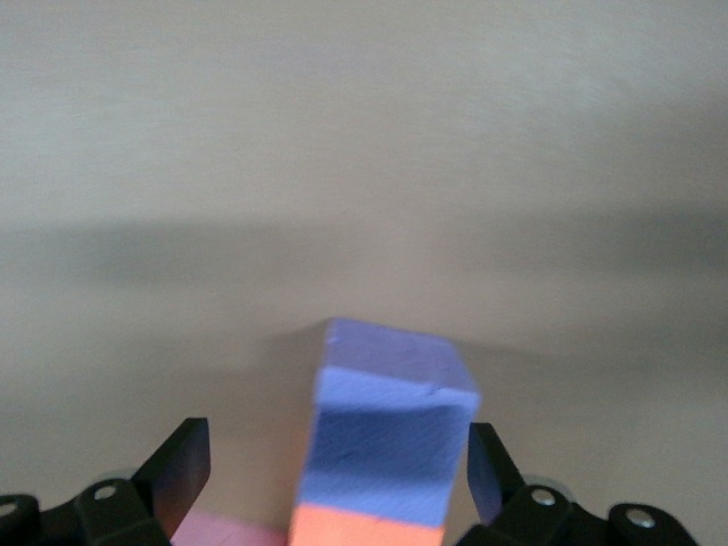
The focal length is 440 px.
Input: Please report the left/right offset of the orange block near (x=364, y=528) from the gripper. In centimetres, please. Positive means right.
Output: 1
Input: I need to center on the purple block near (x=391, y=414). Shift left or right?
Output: right
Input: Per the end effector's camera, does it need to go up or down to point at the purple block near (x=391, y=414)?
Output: up
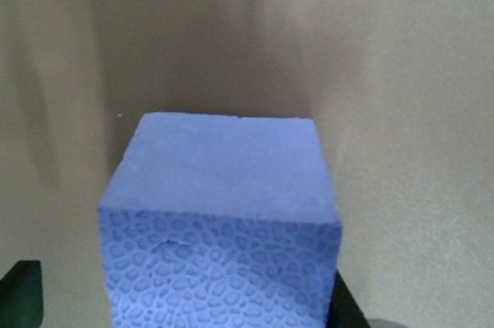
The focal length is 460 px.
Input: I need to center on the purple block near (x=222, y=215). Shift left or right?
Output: right
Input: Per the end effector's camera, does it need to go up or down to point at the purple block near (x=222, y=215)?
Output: up
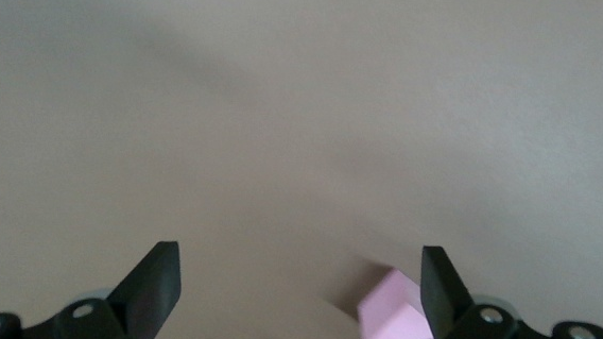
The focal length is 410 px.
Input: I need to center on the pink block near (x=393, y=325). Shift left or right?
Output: right
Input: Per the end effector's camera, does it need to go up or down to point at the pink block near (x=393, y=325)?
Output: down
